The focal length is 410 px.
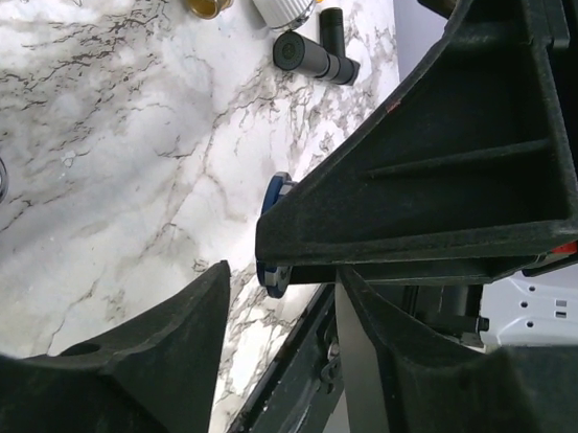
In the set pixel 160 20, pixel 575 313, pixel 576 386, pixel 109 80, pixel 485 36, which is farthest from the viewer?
pixel 575 313

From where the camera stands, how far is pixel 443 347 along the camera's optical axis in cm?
7.3

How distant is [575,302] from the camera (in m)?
0.350

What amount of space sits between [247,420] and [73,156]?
239mm

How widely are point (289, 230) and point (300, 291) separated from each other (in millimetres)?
269

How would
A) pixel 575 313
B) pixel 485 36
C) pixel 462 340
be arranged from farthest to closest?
pixel 462 340 > pixel 575 313 > pixel 485 36

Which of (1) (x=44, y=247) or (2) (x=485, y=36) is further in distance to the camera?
(1) (x=44, y=247)

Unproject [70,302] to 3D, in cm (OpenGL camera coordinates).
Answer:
(-9.7, -3.9, -18.3)

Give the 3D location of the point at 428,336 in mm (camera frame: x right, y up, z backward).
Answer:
(28, -24, -82)

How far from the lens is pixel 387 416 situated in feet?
0.208

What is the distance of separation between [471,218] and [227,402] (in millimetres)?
242

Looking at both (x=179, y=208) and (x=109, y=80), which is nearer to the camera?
(x=109, y=80)

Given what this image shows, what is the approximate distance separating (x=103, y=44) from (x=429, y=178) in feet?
0.529

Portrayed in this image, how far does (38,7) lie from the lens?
0.540 ft

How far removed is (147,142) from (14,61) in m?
0.068

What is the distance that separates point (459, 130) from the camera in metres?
0.115

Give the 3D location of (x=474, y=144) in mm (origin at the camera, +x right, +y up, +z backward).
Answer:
(52, 20, -113)

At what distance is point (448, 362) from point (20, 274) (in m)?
0.166

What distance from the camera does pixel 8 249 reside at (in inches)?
6.30

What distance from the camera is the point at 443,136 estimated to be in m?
0.115

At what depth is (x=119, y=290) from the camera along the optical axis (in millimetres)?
205

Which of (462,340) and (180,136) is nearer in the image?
(180,136)

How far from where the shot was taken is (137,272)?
21.4 cm
